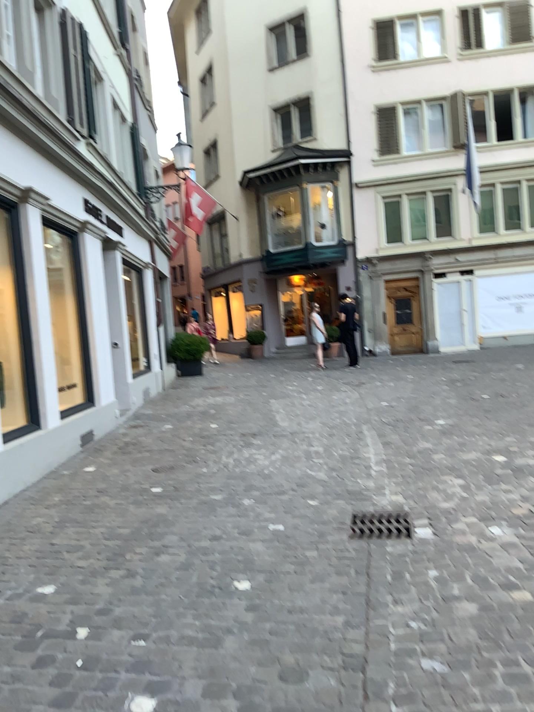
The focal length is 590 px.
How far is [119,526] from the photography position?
3920 millimetres

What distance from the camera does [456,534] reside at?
11.2ft

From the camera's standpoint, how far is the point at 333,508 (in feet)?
13.4

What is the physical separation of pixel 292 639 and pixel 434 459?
114 inches

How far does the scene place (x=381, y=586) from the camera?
2836mm

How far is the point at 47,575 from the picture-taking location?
125 inches

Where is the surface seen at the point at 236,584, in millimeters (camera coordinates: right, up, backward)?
(-146, -1174, -2951)

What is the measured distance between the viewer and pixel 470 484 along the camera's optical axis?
429 centimetres

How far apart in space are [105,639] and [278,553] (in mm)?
1140

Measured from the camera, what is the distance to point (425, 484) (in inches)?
174

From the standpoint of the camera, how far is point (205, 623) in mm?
2572

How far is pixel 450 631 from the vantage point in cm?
238

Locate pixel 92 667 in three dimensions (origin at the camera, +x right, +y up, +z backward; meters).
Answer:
(-0.67, -1.23, -2.28)

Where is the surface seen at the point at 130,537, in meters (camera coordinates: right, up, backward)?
(-0.84, -1.18, -3.70)
